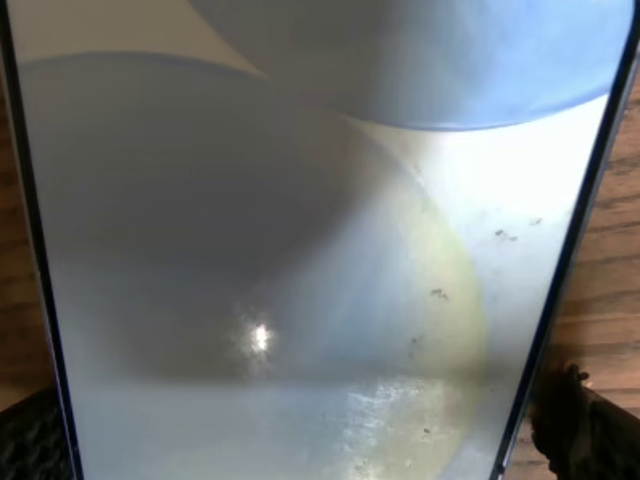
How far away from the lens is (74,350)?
83 millimetres

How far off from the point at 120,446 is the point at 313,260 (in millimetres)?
51

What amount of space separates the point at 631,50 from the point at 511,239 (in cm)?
2.9

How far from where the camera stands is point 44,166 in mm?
70

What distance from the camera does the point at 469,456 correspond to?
0.323ft

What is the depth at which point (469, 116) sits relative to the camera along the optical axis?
7.0 cm

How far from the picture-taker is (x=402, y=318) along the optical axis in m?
0.083

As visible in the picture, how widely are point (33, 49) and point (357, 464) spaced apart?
8.5 centimetres

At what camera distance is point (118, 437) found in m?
0.092

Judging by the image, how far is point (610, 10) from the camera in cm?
6.6

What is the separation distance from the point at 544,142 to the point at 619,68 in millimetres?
13

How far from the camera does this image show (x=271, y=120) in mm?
69

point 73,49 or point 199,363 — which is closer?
point 73,49

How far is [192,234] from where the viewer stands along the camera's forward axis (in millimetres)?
76

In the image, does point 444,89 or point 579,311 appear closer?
point 444,89

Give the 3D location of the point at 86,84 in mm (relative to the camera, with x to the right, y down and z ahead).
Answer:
(-30, -20, 66)

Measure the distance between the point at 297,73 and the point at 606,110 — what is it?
42mm

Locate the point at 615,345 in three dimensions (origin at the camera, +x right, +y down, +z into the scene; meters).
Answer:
(0.051, 0.018, 0.093)

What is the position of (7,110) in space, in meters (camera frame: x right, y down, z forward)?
(-0.044, -0.018, 0.071)
